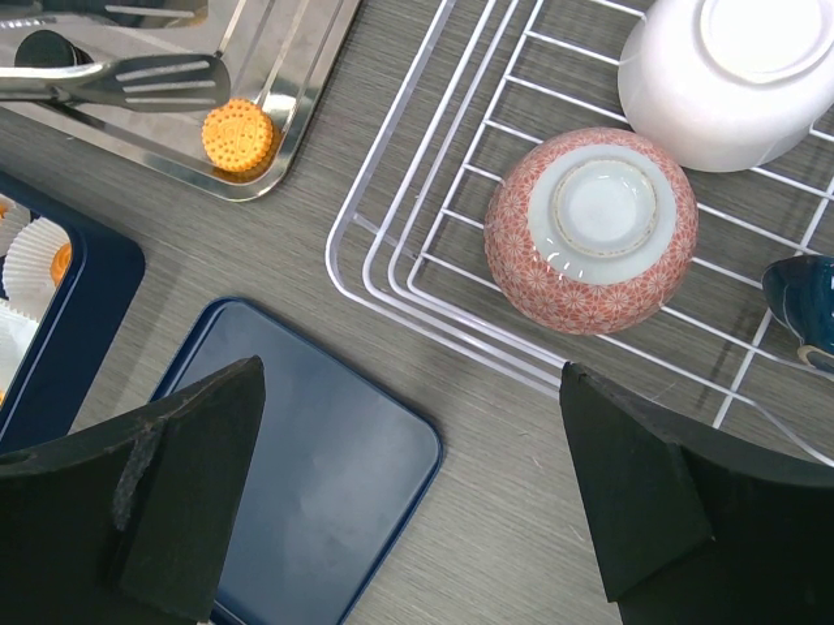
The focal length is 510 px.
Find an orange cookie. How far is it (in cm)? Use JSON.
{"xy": [236, 129], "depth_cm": 33.8}
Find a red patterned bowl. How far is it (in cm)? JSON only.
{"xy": [592, 224], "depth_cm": 24.1}
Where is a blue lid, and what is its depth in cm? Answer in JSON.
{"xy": [345, 461], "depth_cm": 32.7}
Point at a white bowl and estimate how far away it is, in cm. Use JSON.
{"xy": [725, 81], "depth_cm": 23.9}
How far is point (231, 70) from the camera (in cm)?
35.4
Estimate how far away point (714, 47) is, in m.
0.236
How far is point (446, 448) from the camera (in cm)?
31.9
